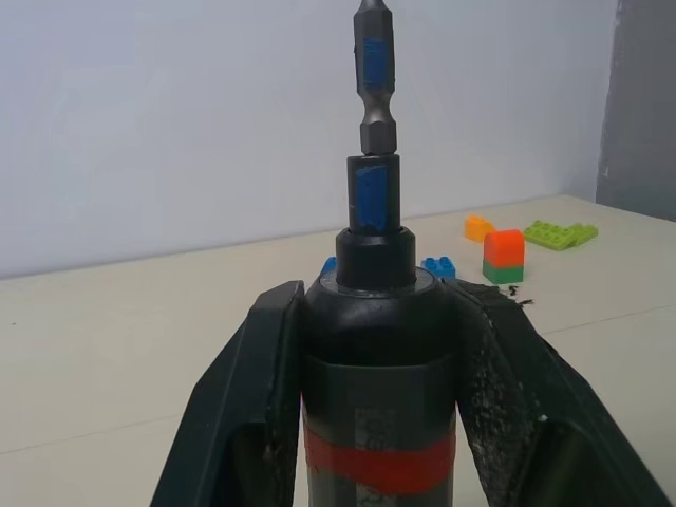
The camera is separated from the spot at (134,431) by 26.8 centimetres.
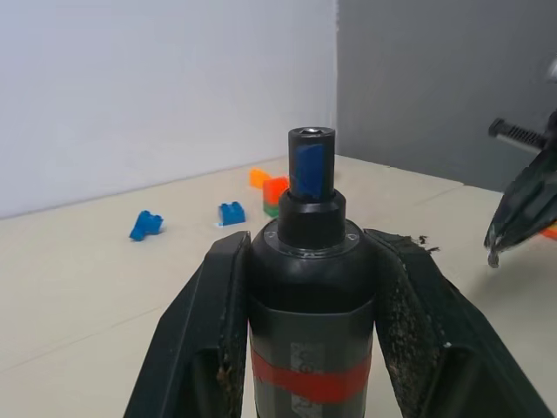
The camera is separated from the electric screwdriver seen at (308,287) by 7.7 centimetres.
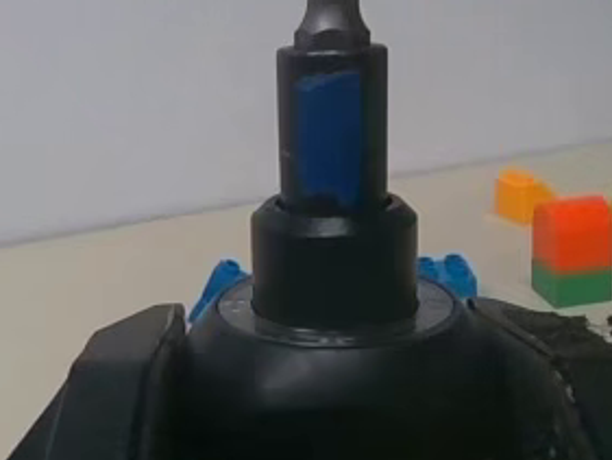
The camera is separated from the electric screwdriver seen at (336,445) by 7.7 centimetres.
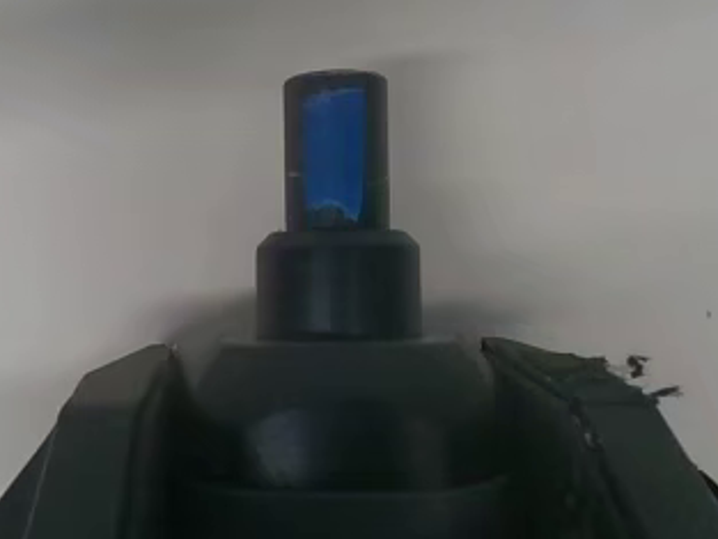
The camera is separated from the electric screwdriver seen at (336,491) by 7.9 centimetres.
